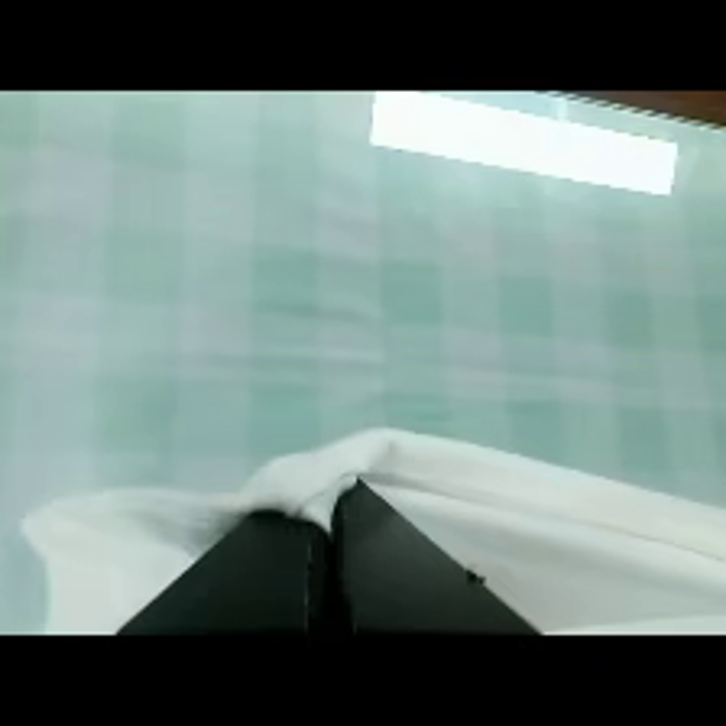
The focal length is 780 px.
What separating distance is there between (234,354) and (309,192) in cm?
11.1

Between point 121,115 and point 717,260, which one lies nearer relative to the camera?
point 121,115

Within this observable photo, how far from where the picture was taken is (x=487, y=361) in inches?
18.31

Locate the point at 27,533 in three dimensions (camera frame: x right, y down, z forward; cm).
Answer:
(-14.6, 7.4, 36.7)

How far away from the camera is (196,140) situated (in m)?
0.443

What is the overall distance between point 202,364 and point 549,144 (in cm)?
28.5

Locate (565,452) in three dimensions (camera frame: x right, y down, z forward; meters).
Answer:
(0.136, 0.046, 0.465)

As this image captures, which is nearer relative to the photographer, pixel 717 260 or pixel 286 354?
pixel 286 354

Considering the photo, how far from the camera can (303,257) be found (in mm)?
446

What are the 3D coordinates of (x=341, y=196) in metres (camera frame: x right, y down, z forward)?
(0.002, -0.107, 0.463)

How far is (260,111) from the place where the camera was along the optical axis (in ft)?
1.510

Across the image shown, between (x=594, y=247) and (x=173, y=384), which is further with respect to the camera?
(x=594, y=247)

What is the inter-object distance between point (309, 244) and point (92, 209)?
0.395 ft

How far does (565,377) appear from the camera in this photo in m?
0.479

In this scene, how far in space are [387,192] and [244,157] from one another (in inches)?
3.48

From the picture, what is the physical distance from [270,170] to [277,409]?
0.469 ft

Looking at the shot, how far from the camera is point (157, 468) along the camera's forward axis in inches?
15.30

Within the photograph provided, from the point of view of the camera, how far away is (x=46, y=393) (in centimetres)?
38.4

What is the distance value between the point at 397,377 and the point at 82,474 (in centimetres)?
17.7

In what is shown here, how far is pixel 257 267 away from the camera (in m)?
0.435

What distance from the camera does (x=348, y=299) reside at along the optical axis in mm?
447
